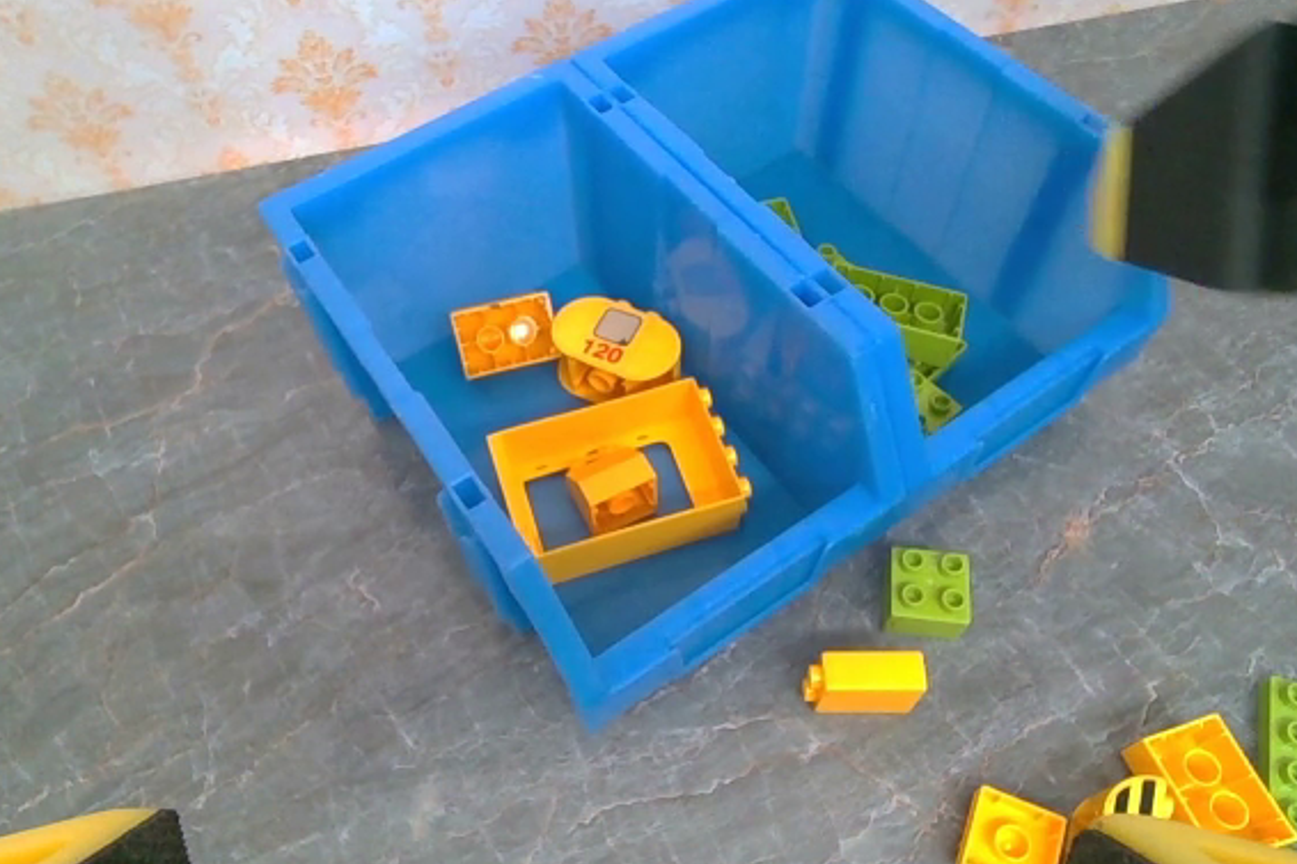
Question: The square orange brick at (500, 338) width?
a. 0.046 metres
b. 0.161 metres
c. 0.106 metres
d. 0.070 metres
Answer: a

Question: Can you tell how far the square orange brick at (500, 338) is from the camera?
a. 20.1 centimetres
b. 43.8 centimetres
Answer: b

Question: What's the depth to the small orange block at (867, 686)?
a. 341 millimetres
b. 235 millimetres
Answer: a

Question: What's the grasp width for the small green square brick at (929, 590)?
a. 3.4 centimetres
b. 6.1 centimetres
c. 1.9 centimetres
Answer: a

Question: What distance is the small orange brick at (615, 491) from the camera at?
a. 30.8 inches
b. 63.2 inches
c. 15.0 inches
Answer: c

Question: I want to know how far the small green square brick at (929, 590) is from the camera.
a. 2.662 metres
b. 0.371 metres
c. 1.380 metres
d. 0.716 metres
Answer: b

